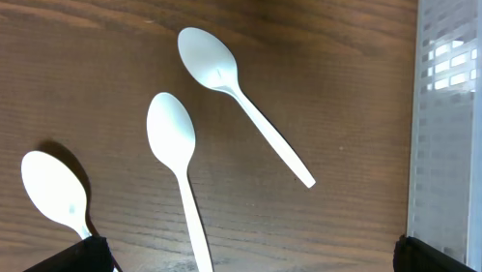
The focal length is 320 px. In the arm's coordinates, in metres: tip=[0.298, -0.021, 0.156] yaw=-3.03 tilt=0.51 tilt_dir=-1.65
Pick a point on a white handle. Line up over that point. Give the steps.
White handle: pixel (193, 221)
Spot straight below the gripper: (226, 191)
Offset right in the image ≈ -0.027 m
Offset up in the image ≈ -0.023 m
Image right, in the arm's axes = (cos(yaw), sin(yaw)) = (cos(-3.03), sin(-3.03)) = (-0.994, -0.111)
Image up, in the arm's axes = (-sin(yaw), cos(yaw)) = (0.111, -0.994)
Move = offset right × image right + offset up × image up = -0.027 × (-0.994, -0.111) + (-0.023) × (0.111, -0.994) = (0.024, 0.026) m
New position = tip + move = (0.298, -0.021) + (0.024, 0.026) = (0.322, 0.005) m
Length of the move = √(0.024² + 0.026²) = 0.035 m
Already lined up (within 0.02 m)? 0.035 ≥ 0.02, so no
